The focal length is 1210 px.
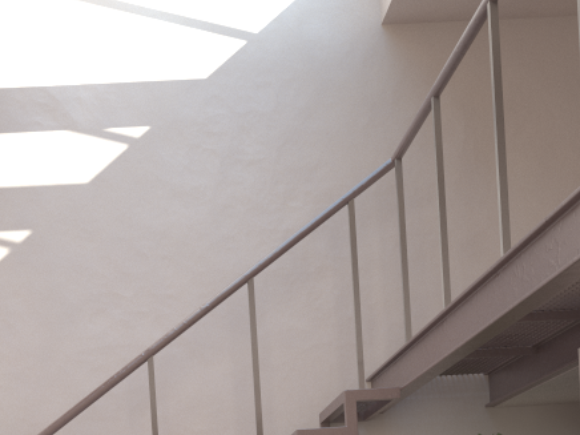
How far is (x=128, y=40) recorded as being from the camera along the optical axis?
296 inches

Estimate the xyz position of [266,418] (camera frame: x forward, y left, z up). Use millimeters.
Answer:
(7013, 124, -1115)

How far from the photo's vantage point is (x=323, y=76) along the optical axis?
7601 millimetres

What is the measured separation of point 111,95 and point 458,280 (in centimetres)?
226

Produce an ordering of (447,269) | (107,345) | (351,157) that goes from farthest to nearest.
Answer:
(351,157) > (107,345) > (447,269)

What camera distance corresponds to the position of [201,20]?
7.61m

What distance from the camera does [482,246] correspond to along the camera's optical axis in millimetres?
7434

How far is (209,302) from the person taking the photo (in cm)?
622

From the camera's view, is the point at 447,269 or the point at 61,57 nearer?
the point at 447,269

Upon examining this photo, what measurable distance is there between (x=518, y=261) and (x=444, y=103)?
3.27 meters

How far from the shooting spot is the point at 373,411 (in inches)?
266

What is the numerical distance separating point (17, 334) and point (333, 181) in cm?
203

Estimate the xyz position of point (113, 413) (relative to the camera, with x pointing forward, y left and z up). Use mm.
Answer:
(6920, 1004, -1070)

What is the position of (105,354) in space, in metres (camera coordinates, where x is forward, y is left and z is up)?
(7.01, 1.05, -0.75)

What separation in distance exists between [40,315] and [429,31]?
2.79m

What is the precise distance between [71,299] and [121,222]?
530 millimetres

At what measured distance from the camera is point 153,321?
7095 mm

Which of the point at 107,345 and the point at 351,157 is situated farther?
the point at 351,157

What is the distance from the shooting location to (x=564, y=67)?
778cm

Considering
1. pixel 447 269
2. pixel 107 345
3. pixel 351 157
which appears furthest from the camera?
pixel 351 157

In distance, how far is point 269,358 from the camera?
23.3 feet

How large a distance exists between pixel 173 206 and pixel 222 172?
1.14 feet
